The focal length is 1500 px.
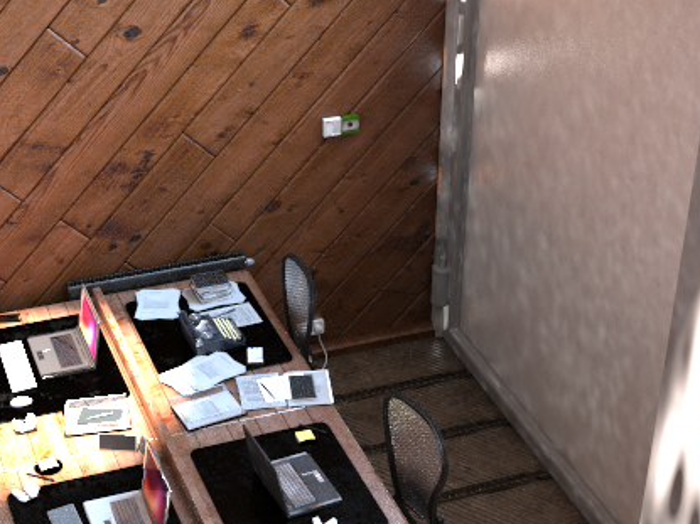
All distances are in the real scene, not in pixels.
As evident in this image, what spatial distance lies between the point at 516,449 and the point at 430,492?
64.8 inches

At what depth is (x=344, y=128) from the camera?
8335 mm

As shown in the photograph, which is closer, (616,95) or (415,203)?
(616,95)

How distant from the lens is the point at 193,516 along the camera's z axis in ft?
21.5

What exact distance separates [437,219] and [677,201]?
2508 mm

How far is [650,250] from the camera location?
6.76m

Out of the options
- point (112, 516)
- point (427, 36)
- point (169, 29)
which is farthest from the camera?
point (427, 36)

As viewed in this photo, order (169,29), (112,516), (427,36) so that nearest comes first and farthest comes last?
(112,516), (169,29), (427,36)

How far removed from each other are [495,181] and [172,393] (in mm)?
2166

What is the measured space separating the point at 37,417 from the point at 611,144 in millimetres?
3005

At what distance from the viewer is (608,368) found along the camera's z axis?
7318 millimetres

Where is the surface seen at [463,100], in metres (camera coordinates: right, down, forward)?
(0.62, -0.88, 8.32)

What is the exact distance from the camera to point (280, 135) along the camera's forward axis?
8221mm

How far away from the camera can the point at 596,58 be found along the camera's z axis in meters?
6.95

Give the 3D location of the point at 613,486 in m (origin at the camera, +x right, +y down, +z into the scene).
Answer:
(1.33, 1.13, 7.47)

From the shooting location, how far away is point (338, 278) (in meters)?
8.81

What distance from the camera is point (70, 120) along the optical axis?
7738mm

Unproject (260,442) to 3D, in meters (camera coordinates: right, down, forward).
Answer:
(-0.42, 0.85, 7.01)

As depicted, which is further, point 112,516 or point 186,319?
point 186,319

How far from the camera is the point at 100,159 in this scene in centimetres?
790

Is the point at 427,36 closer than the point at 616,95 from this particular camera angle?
No

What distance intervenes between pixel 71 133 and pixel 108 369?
1.24 metres

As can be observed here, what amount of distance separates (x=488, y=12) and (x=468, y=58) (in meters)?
0.32
